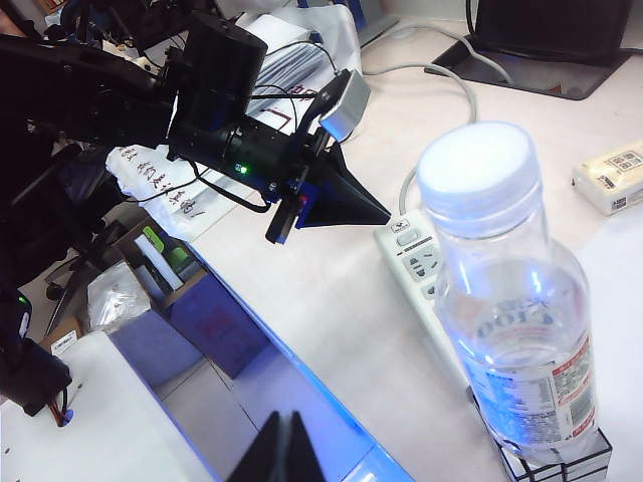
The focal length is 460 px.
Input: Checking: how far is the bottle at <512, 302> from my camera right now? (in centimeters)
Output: Approximately 17.9 centimeters.
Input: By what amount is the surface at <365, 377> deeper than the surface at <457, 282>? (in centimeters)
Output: The surface at <365, 377> sits 22.4 centimeters further back.
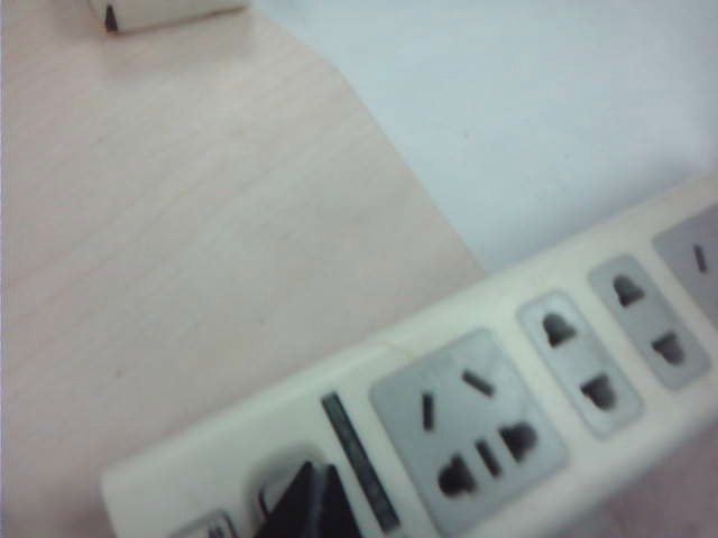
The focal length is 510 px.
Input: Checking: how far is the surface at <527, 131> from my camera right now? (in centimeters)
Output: Approximately 19.0 centimeters.
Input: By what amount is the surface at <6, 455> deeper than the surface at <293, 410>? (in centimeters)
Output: The surface at <6, 455> sits 2.1 centimeters further back.
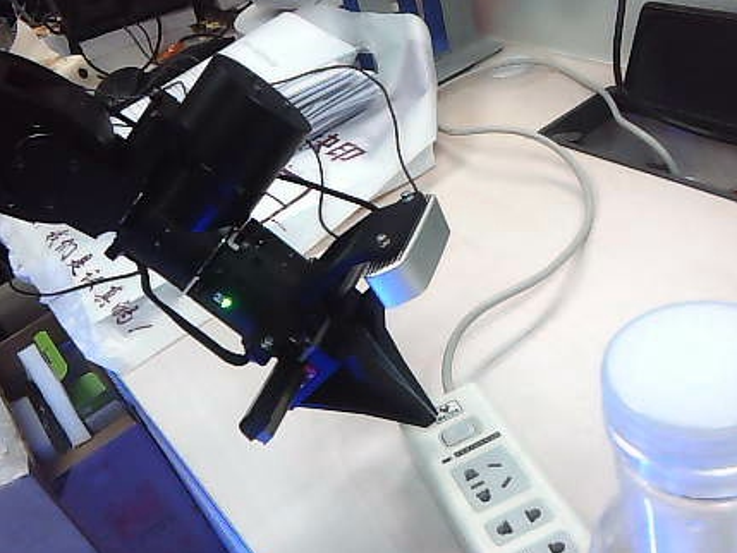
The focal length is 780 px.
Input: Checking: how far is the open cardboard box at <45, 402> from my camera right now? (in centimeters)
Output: Approximately 133.9 centimeters.
